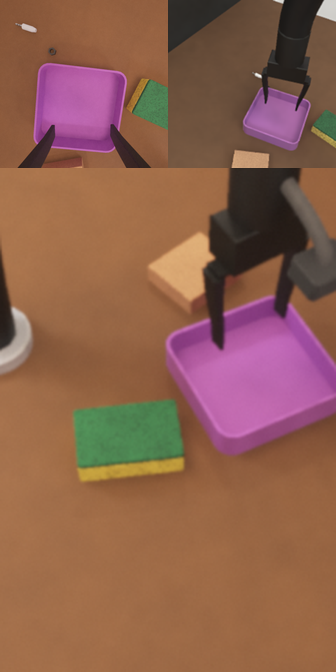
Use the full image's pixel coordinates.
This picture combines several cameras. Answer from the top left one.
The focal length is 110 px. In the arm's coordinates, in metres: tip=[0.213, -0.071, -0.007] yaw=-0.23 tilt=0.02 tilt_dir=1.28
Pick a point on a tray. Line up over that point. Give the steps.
Tray: pixel (79, 106)
Going straight down, the gripper lands at: (82, 109)
Error right in the image ≈ -0.007 m
Error up in the image ≈ 0.007 m
Image right, in the arm's axes = (cos(yaw), sin(yaw)) = (cos(-0.23), sin(-0.23)) = (0.974, -0.228)
Image up, in the arm's axes = (-sin(yaw), cos(yaw)) = (0.228, 0.974)
Move = error right × image right + error up × image up = -0.007 × (0.974, -0.228) + 0.007 × (0.228, 0.974) = (-0.005, 0.008) m
Target = tip + move = (0.213, -0.071) + (-0.005, 0.008) = (0.208, -0.063) m
Length of the move = √((-0.005)² + 0.008²) = 0.009 m
Lined up before the move (within 0.02 m)? 0.009 < 0.02, so yes
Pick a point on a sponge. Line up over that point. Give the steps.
Sponge: pixel (150, 102)
Going straight down, the gripper lands at: (82, 109)
Error right in the image ≈ 0.123 m
Error up in the image ≈ 0.022 m
Image right, in the arm's axes = (cos(yaw), sin(yaw)) = (cos(-0.23), sin(-0.23)) = (0.974, -0.228)
Image up, in the arm's axes = (-sin(yaw), cos(yaw)) = (0.228, 0.974)
Move = error right × image right + error up × image up = 0.123 × (0.974, -0.228) + 0.022 × (0.228, 0.974) = (0.125, -0.007) m
Target = tip + move = (0.213, -0.071) + (0.125, -0.007) = (0.338, -0.078) m
Length of the move = √(0.125² + (-0.007)²) = 0.125 m
Lined up before the move (within 0.02 m)? 0.125 ≥ 0.02, so no
